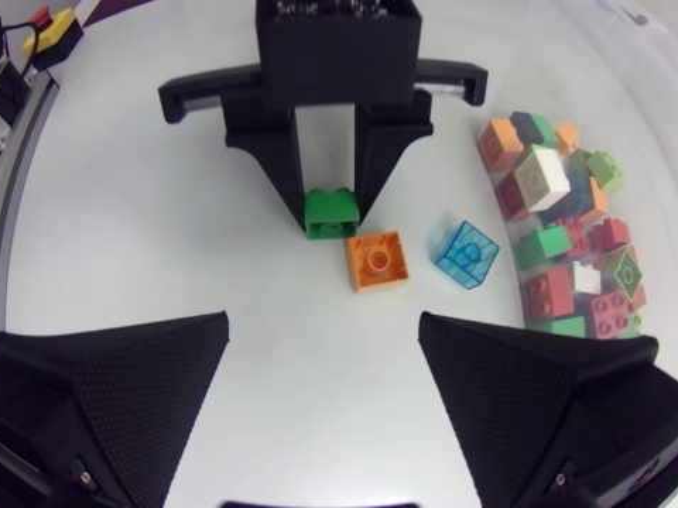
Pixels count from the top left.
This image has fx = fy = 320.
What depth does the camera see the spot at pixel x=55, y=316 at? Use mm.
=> 177 mm.
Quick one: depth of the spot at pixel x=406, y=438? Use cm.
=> 17.9 cm.
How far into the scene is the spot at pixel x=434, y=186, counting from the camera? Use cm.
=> 23.2 cm.
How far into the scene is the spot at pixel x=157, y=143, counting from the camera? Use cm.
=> 22.7 cm.
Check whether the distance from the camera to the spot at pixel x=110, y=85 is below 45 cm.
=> Yes.
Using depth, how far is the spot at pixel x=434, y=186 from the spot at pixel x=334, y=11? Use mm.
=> 186 mm.
